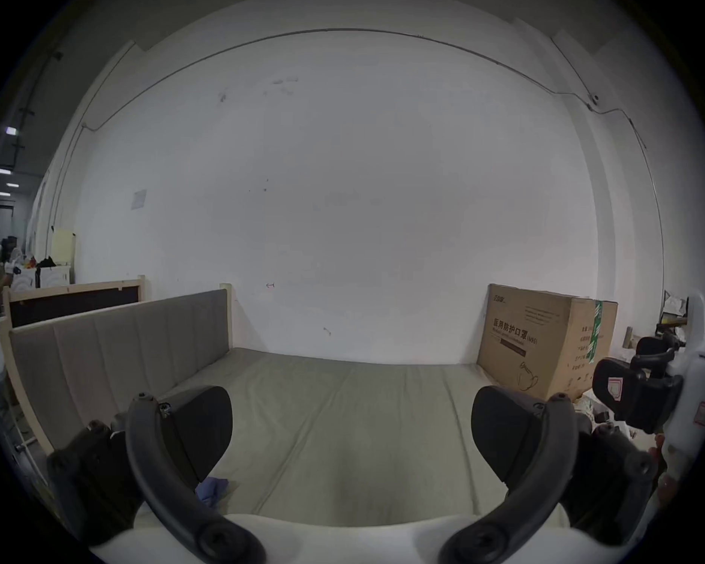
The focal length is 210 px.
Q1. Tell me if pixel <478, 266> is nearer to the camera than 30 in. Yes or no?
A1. no

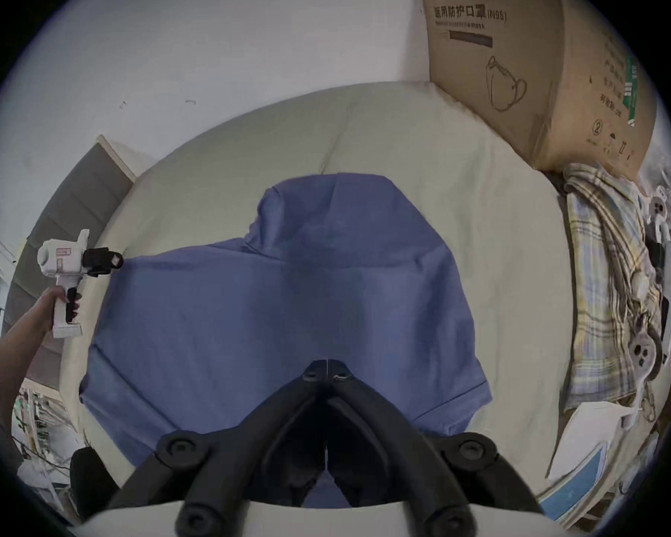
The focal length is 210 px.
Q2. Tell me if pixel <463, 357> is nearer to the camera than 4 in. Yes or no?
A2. no

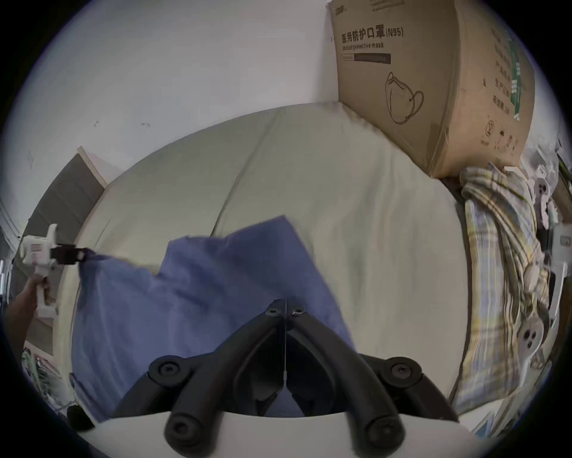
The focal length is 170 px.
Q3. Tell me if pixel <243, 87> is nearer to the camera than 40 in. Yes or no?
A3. yes

